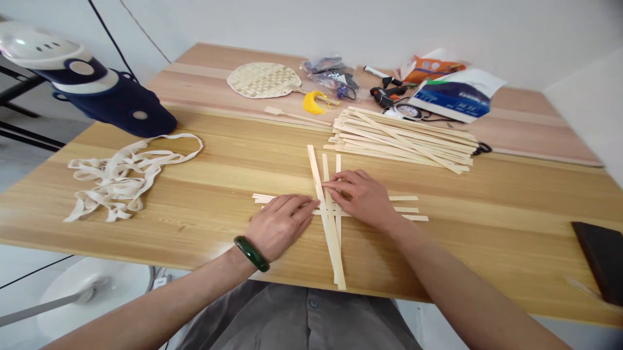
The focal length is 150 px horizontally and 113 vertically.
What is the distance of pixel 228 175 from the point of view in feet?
0.993

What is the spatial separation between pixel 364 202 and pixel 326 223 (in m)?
0.090

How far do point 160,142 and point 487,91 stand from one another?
779mm

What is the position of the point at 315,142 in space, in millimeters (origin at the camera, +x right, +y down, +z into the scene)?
(13, -104, 356)

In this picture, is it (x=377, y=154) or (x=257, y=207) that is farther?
(x=377, y=154)

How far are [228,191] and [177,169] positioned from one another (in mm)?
126

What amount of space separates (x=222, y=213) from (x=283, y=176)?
138 mm

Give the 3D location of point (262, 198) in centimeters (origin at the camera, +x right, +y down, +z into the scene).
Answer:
(-8.5, 5.5, 27.8)

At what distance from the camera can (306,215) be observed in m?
0.228

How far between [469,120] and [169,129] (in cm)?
73.4

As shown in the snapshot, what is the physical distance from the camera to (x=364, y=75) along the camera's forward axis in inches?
19.77

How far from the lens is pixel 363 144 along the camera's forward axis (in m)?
0.346

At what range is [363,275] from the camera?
0.233 meters

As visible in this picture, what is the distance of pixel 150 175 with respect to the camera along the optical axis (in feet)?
0.937

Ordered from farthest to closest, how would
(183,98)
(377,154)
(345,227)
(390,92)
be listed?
(390,92), (183,98), (377,154), (345,227)

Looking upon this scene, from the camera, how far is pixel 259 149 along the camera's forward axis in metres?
0.337

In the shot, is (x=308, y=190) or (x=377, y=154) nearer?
(x=308, y=190)

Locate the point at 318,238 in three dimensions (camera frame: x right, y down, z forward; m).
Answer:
(0.014, 0.137, 0.255)

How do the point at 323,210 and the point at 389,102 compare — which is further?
the point at 389,102

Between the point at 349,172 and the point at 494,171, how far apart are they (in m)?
0.383

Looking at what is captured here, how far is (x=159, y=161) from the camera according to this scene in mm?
298

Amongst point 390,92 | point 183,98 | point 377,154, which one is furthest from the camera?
point 390,92

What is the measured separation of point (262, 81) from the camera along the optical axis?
0.443 meters
